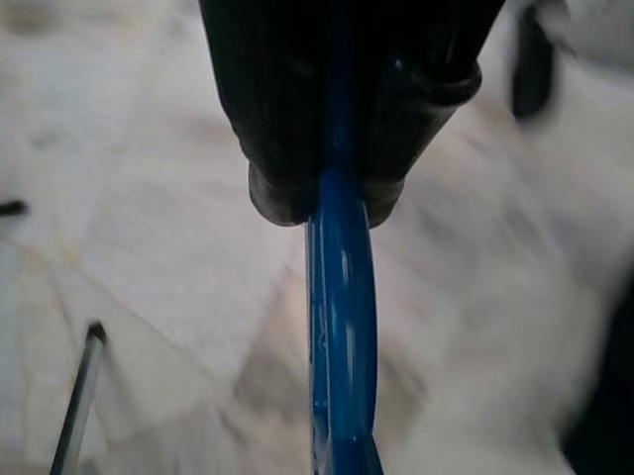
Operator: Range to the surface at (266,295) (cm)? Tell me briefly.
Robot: The surface at (266,295) sits about 66.1 centimetres away.
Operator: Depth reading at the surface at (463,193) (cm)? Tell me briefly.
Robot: It's 62.8 centimetres away.
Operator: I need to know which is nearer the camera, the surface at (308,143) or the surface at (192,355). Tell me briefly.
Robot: The surface at (308,143) is nearer the lens.
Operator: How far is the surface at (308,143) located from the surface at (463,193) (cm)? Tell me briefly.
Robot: They're about 60.9 centimetres apart.
